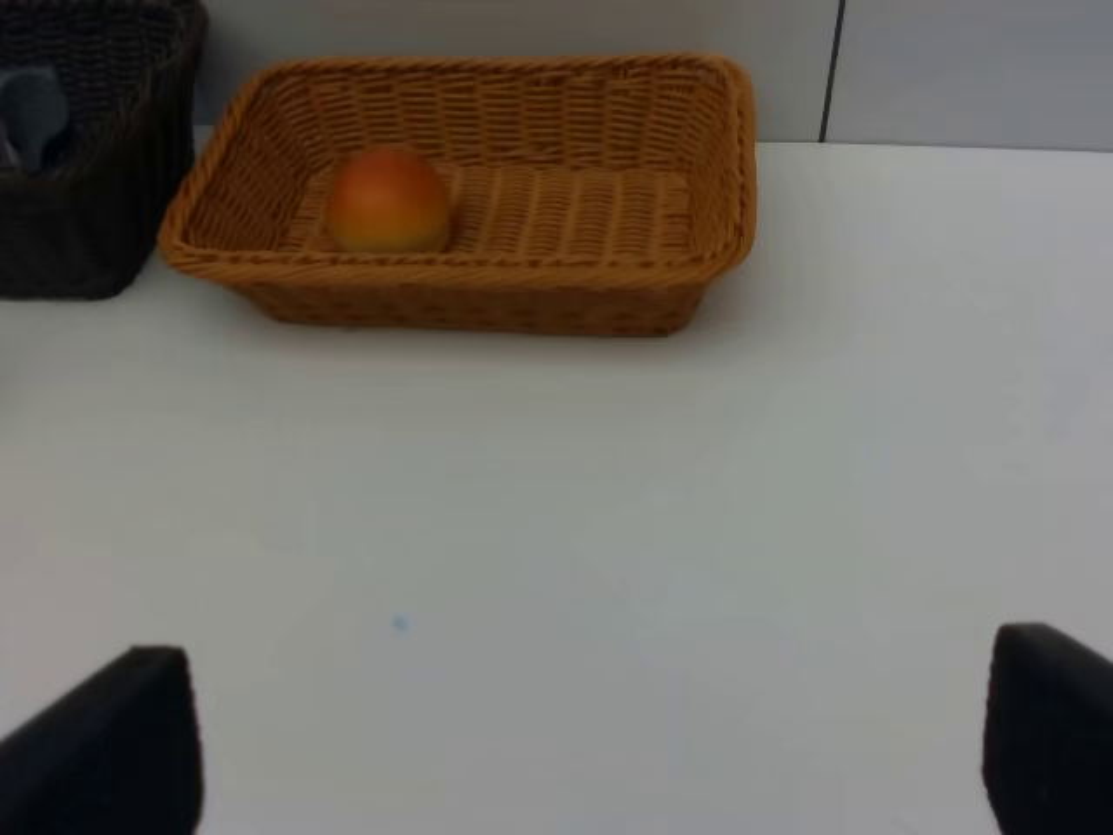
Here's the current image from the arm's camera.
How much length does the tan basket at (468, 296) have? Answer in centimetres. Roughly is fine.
About 30 centimeters, I think.
